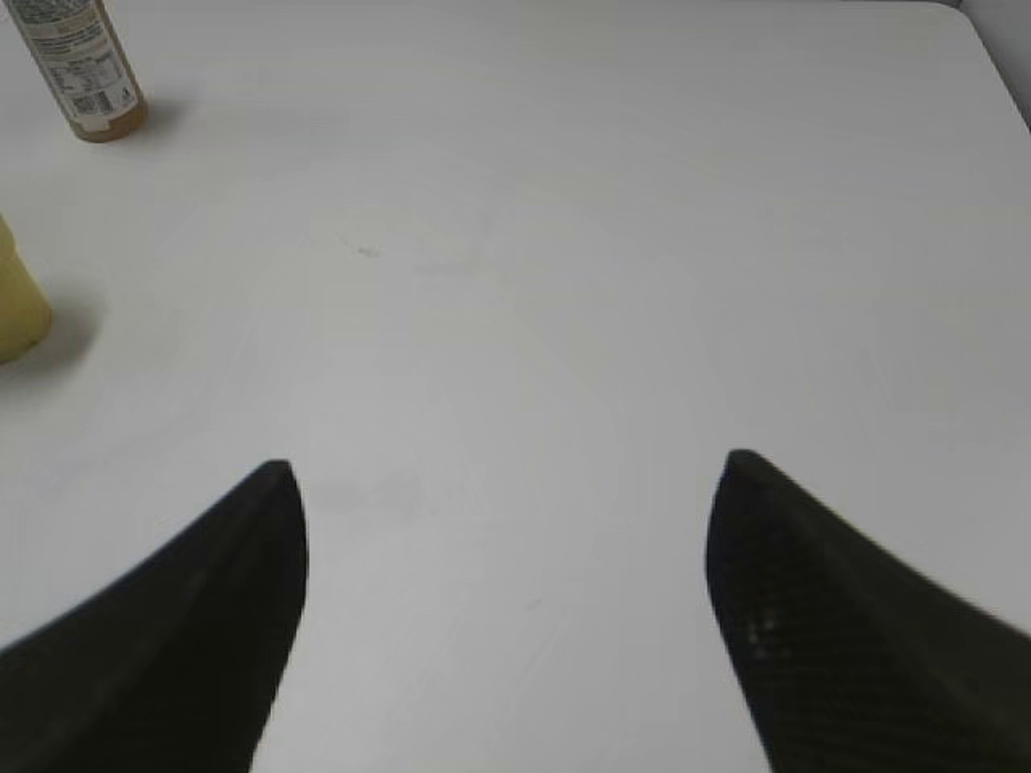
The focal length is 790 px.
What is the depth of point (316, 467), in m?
0.369
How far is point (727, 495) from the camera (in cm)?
11.4
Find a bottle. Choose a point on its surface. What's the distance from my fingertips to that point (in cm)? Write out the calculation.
Where the fingertips would meet: at (511, 522), depth: about 12.1 cm
Bottle: at (70, 36), depth: about 46.3 cm
Ahead = object depth - fingertip depth = 46.3 - 12.1 = 34.2 cm
Right of the fingertips: about -26.0 cm
Down from the fingertips: about -21.2 cm
Straight-line distance = sqrt(ahead^2 + right^2 + down^2) = sqrt(34.2^2 + (-26.0)^2 + (-21.2)^2) = 47.9 cm
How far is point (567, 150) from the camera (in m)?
0.500
